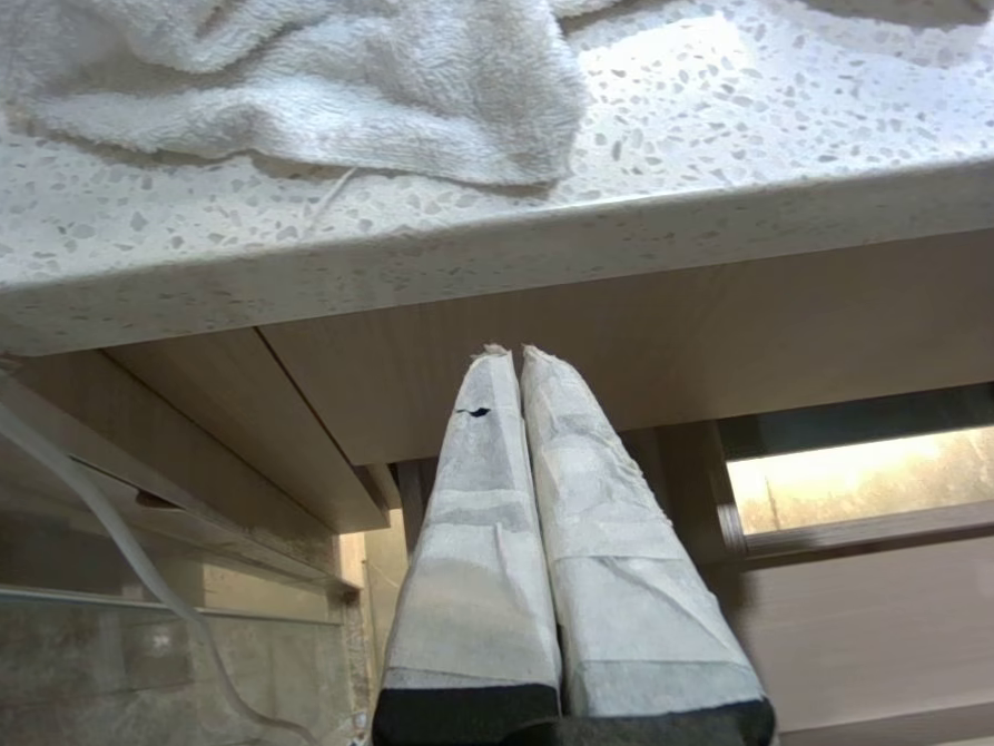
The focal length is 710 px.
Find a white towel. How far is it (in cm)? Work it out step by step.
Pixel: (425, 86)
Edges: (5, 91), (584, 91)
Span in pixels = 584 - 5 = 579 px
Physical span ~ 12.7 cm
Depth = focal length * physical span / span in pixels = 710 * 12.7 / 579 = 15.6 cm
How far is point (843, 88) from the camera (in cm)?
16.5
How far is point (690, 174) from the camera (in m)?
0.156
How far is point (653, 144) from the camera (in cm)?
15.9
